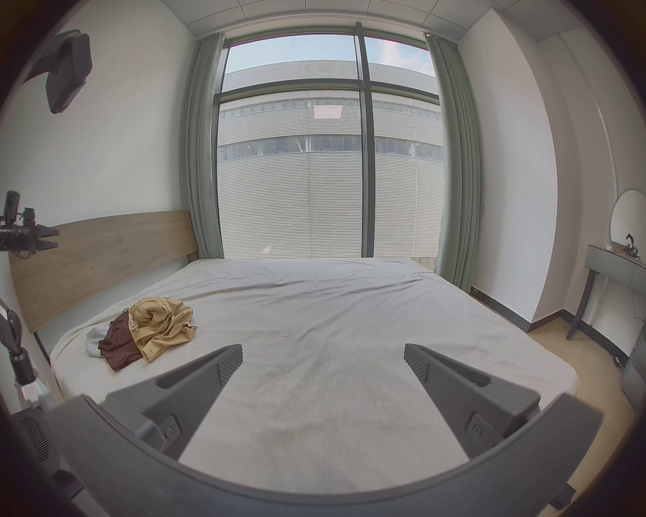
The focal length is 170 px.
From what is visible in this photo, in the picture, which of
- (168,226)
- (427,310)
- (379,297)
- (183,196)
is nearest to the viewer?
(427,310)

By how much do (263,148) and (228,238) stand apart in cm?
89.3

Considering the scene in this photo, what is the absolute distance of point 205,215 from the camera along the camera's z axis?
1343 millimetres

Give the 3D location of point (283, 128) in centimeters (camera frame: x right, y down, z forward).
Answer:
(-35.3, -117.7, 133.2)

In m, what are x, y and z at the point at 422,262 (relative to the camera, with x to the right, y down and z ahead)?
(0.953, 0.026, 1.535)

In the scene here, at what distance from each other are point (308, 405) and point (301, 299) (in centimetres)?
49.3

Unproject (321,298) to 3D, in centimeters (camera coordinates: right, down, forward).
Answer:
(-0.7, 17.8, 79.6)

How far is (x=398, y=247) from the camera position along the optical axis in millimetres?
1507

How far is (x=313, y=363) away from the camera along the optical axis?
43.1 centimetres

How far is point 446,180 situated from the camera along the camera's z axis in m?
1.247

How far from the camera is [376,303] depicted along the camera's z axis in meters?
0.733

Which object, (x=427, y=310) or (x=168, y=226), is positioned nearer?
(x=427, y=310)

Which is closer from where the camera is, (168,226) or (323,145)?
(168,226)

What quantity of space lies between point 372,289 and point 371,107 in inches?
58.28

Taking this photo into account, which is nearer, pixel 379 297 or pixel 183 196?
pixel 379 297

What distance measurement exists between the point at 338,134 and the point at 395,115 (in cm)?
55.4

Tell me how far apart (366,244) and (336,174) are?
26.66 inches

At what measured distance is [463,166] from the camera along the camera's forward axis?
1174 millimetres

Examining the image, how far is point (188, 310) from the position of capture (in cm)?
55.4

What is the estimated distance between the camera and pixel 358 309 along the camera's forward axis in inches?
27.23

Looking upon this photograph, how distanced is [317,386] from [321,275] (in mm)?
739

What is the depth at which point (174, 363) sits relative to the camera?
369 millimetres

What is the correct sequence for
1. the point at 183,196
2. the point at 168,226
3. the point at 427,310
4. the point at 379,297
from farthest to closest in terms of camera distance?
the point at 183,196 → the point at 168,226 → the point at 379,297 → the point at 427,310
